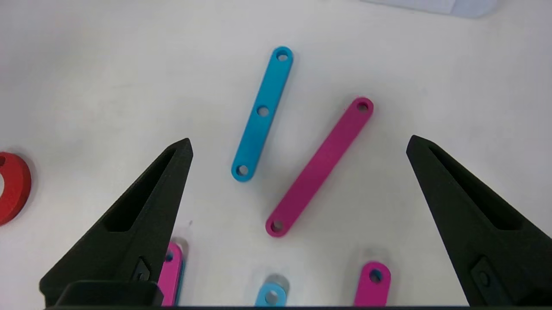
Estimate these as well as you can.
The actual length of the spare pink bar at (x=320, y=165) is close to 0.127 meters.
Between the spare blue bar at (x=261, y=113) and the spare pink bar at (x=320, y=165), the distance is 0.065 meters.
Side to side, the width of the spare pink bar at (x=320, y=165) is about 0.017 meters.
